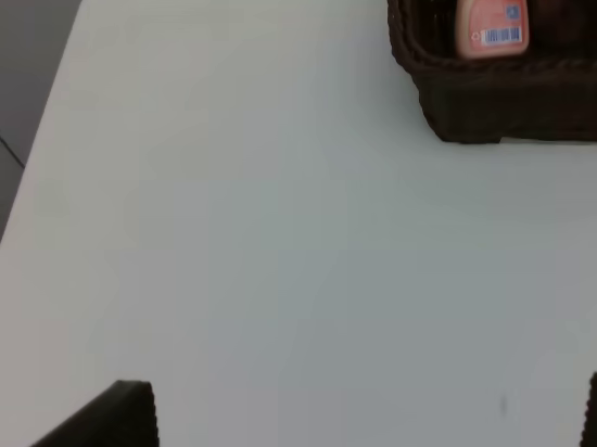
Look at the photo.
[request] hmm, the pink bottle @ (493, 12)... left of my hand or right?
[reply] The pink bottle @ (493, 12)? right.
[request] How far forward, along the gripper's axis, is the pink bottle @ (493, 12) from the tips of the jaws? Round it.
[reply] 41 centimeters in the pointing direction.
